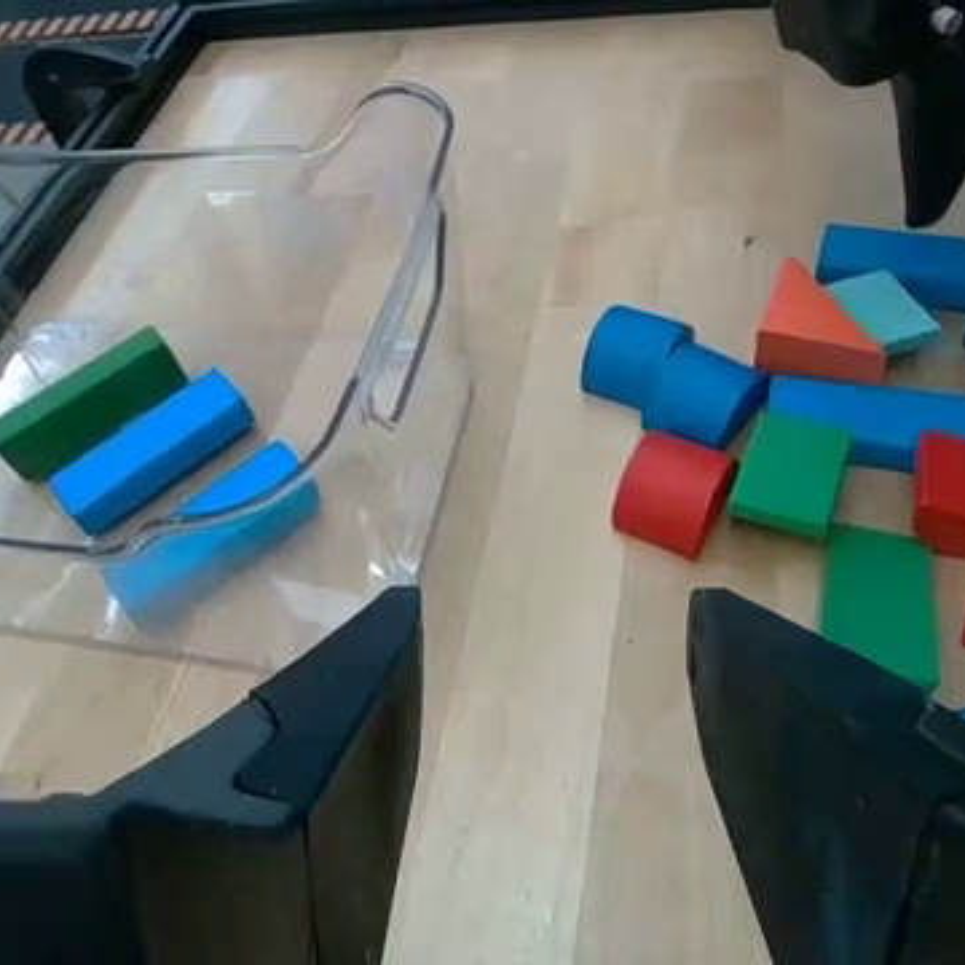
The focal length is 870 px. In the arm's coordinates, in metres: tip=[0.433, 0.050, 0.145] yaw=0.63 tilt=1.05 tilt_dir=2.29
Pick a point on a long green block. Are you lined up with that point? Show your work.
Long green block: at (60, 424)
Spot straight below the gripper: (603, 922)
Error right in the image ~ -0.189 m
Error up in the image ~ 0.176 m
Image right, in the arm's axes = (cos(yaw), sin(yaw)) = (cos(0.63), sin(0.63)) = (0.808, 0.589)
Image up, in the arm's axes = (-sin(yaw), cos(yaw)) = (-0.589, 0.808)
Move = error right * image right + error up * image up = -0.189 * (0.808, 0.589) + 0.176 * (-0.589, 0.808) = (-0.256, 0.031) m
Target = tip + move = (0.433, 0.050) + (-0.256, 0.031) = (0.177, 0.081) m
Distance to move = sqrt((-0.256)**2 + 0.031**2) = 0.258 m
Lined up (within 0.02 m)? 0.258 >= 0.02, so no
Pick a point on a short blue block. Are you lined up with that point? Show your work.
Short blue block: at (121, 473)
Spot straight below the gripper: (603, 922)
Error right in the image ~ -0.157 m
Error up in the image ~ 0.149 m
Image right, in the arm's axes = (cos(yaw), sin(yaw)) = (cos(0.63), sin(0.63)) = (0.808, 0.589)
Image up, in the arm's axes = (-sin(yaw), cos(yaw)) = (-0.589, 0.808)
Move = error right * image right + error up * image up = -0.157 * (0.808, 0.589) + 0.149 * (-0.589, 0.808) = (-0.215, 0.028) m
Target = tip + move = (0.433, 0.050) + (-0.215, 0.028) = (0.218, 0.078) m
Distance to move = sqrt((-0.215)**2 + 0.028**2) = 0.217 m
Lined up (within 0.02 m)? 0.217 >= 0.02, so no
